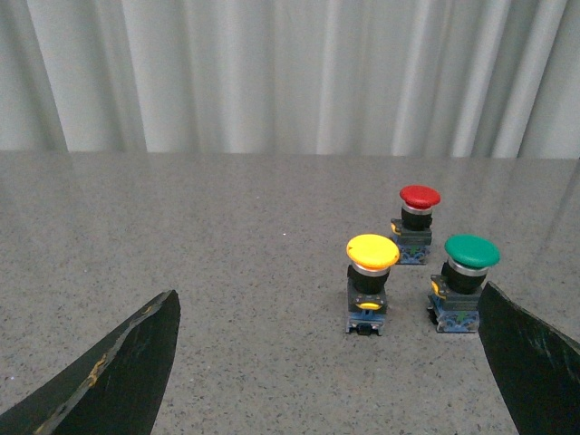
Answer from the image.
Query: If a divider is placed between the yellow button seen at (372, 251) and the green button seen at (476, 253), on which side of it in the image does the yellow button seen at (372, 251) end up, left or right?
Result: left
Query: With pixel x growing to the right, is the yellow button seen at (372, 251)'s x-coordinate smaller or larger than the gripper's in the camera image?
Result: larger
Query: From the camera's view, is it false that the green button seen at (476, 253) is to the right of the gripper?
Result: no
